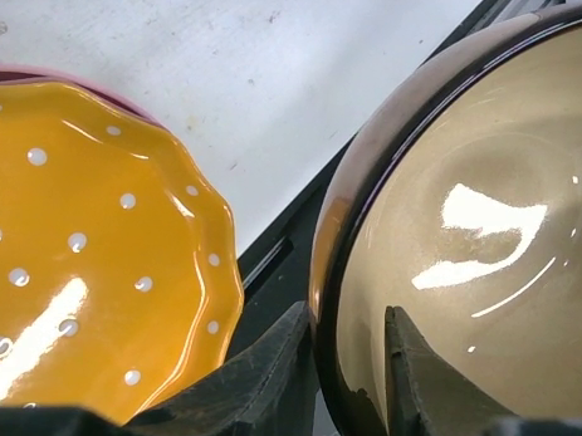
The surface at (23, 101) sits 24.4 centimeters from the camera.
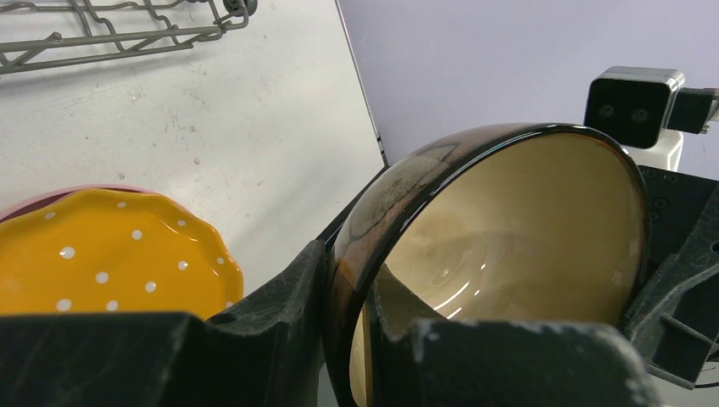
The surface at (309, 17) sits 57.3 centimeters from the camera.
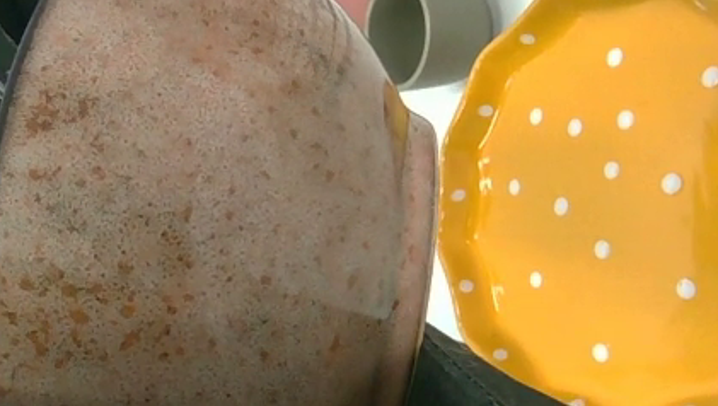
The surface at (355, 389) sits 11.7 centimeters from the camera.
